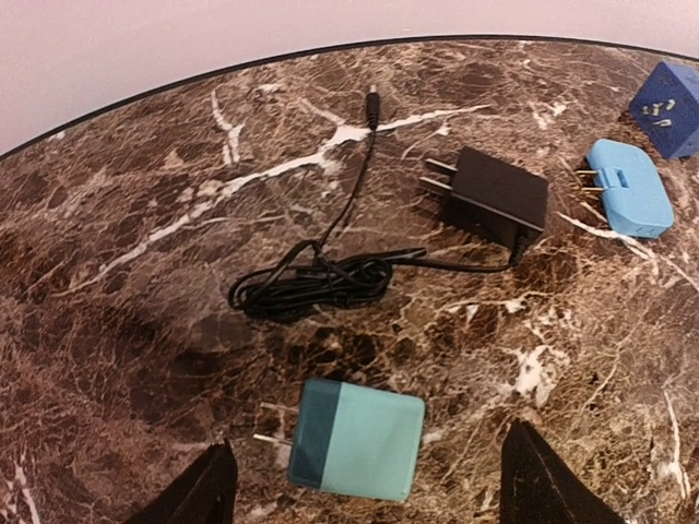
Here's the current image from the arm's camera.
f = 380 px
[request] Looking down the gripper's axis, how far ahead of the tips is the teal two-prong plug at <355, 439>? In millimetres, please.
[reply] 23 mm
